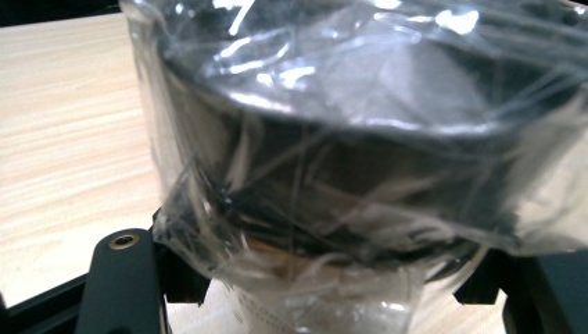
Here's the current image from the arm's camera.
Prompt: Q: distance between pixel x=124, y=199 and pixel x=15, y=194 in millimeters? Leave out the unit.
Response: 72

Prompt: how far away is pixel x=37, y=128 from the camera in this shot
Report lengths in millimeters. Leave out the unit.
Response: 241

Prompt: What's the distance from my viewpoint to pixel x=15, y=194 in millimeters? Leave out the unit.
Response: 199

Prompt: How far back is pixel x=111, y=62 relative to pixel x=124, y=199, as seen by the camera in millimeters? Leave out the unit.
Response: 111

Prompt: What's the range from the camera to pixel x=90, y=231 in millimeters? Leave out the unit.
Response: 184

